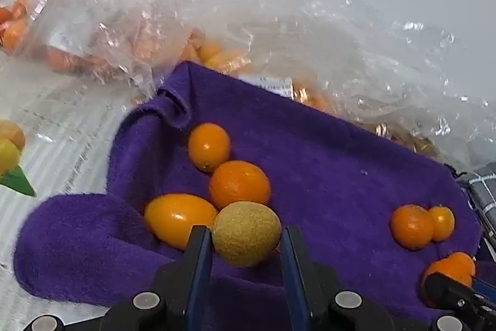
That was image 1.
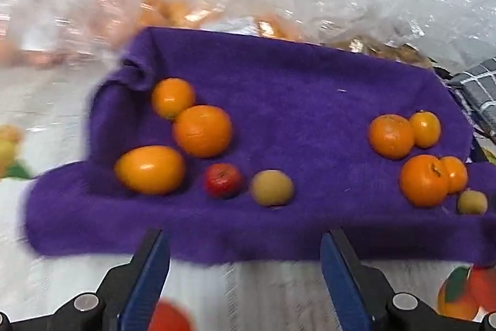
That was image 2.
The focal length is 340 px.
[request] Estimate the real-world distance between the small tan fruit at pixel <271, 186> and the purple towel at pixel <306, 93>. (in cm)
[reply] 14.3 cm
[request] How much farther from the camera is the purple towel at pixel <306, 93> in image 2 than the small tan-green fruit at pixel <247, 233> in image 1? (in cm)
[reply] 21.3 cm
